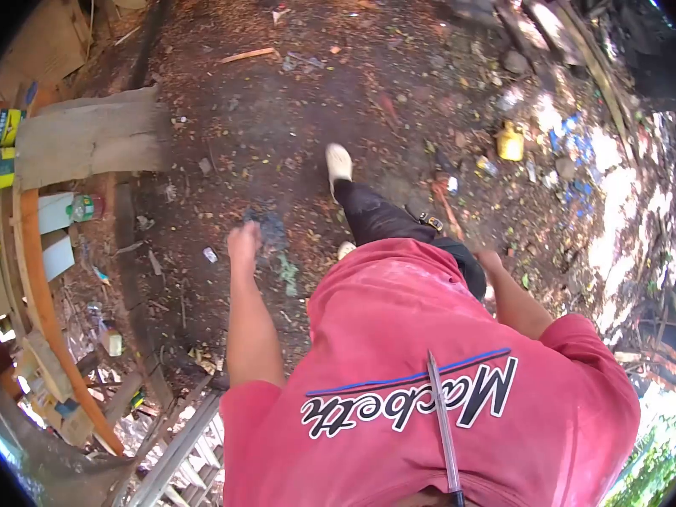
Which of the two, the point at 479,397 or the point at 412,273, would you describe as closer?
the point at 479,397

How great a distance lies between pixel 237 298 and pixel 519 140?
1519 mm

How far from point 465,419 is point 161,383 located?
2030 mm

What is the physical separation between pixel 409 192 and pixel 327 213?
0.435 meters

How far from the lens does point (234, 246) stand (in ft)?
1.781

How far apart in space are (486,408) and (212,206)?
55.02 inches

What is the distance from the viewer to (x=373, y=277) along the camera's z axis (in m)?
0.402

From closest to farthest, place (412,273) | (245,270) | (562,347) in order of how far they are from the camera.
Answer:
1. (562,347)
2. (412,273)
3. (245,270)

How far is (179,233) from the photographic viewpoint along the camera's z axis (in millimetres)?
1266

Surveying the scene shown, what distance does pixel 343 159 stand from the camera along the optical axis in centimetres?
116.9

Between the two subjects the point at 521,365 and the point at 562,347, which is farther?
the point at 562,347

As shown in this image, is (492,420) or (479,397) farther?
(479,397)

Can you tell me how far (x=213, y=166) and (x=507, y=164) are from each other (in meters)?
1.707

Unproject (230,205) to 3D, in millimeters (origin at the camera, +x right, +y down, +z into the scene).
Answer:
(-562, -254, 1266)

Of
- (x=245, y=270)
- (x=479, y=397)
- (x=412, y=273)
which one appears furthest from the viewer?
(x=245, y=270)

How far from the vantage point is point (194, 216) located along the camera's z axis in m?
1.246

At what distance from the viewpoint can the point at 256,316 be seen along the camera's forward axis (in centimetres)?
44.4

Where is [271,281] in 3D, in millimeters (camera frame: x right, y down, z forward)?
(-360, 149, 1373)

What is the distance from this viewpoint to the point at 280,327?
1468mm

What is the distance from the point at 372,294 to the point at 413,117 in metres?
1.207

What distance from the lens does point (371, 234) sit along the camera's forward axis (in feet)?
2.098

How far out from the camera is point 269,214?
129.4 cm

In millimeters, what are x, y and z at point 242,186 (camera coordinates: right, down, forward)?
(-495, -343, 1249)
